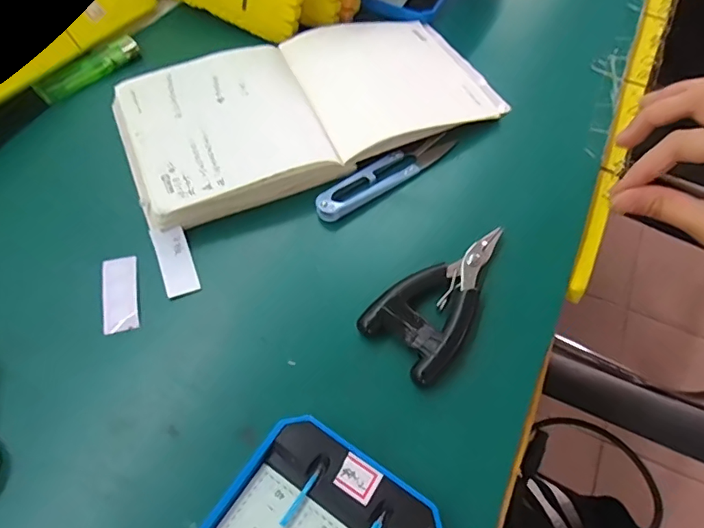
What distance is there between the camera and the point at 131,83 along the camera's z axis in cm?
34.3

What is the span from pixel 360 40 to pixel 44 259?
266 mm

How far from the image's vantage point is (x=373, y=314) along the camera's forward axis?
263 millimetres

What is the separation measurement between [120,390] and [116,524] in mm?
62

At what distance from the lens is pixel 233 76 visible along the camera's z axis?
1.123ft

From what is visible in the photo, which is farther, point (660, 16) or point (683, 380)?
point (683, 380)

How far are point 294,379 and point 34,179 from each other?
224 millimetres

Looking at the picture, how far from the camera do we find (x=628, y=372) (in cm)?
104.3

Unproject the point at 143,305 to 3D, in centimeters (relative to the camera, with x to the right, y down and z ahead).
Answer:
(-11.5, 2.3, 27.8)

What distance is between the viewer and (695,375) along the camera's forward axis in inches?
44.21

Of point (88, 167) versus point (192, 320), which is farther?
point (88, 167)

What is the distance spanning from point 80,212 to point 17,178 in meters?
0.052

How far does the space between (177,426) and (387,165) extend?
195mm

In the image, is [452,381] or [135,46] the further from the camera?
[135,46]

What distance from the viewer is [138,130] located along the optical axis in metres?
0.321

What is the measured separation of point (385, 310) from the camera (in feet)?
0.865

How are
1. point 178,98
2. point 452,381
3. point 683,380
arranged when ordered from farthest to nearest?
point 683,380 > point 178,98 > point 452,381

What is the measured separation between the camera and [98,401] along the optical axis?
0.253 meters

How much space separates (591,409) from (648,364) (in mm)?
916

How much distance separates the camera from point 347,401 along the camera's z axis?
0.824 ft

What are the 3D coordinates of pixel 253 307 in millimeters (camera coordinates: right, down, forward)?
(-55, 24, 280)

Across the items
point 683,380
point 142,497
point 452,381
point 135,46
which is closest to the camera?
point 142,497

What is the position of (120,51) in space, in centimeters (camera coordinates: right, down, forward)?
(-17.0, -15.6, 37.2)
